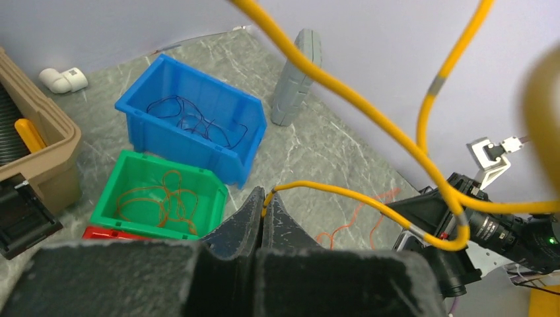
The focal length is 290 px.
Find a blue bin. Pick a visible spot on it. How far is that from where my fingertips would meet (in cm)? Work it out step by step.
Where the fingertips would meet: pixel (267, 193), depth ≈ 14.9 cm
Blue bin: pixel (197, 121), depth ≈ 60.2 cm
Forward = object depth − fingertip depth = 60.2 − 14.9 = 45.3 cm
Right of the fingertips ≈ -16.7 cm
Down from the fingertips ≈ -9.9 cm
Total distance = √(forward² + right² + down²) = √(45.3² + (-16.7)² + (-9.9)²) = 49.3 cm
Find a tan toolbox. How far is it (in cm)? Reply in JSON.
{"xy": [47, 168], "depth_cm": 29.6}
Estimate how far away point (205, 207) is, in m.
0.516
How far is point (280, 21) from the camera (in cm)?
81.1
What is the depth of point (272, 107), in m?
0.684
